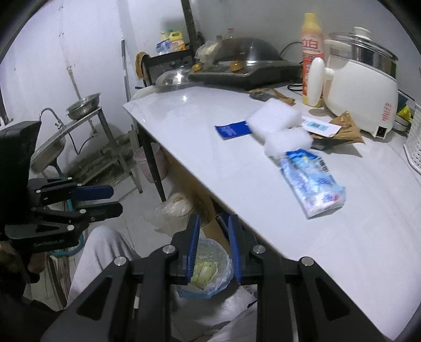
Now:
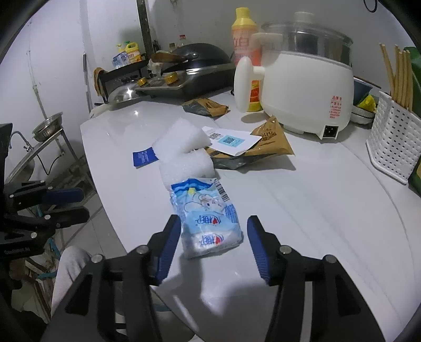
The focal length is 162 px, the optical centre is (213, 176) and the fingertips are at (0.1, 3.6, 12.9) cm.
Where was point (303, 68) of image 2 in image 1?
[365, 76]
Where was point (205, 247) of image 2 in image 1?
[327, 204]
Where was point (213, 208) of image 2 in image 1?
[324, 174]
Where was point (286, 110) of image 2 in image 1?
[350, 109]
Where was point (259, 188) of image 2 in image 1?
[343, 166]
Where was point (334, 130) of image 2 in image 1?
[383, 131]
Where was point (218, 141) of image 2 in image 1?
[306, 125]
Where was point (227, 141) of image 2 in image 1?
[314, 125]
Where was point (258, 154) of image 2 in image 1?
[342, 139]
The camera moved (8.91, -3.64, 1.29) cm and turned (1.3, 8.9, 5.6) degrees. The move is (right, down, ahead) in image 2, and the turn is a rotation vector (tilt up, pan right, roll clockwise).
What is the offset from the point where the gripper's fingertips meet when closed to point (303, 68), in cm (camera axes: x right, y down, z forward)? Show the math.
Same point in image 1: (365, 76)
Lens distortion: too large to triangulate
Depth ≈ 15.7 cm
Right of the camera ≈ 12.2 cm
Down from the camera ≈ -14.7 cm
From the fingertips = (right, down, depth) − fingertips = (12.2, -14.7, 15.7) − (0.1, 3.6, 12.9) = (12.1, -18.3, 2.8) cm
Between the fingers? no
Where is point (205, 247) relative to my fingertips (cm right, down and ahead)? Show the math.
Same point in image 1: (327, 204)
Lens distortion: too large to triangulate
Depth ≈ 11.5 cm
Right of the camera ≈ -0.6 cm
Down from the camera ≈ 5.5 cm
From the fingertips = (right, down, depth) − fingertips = (-0.6, 5.5, 11.5) − (0.1, 3.6, 12.9) = (-0.7, 1.9, -1.4) cm
Between the fingers? maybe
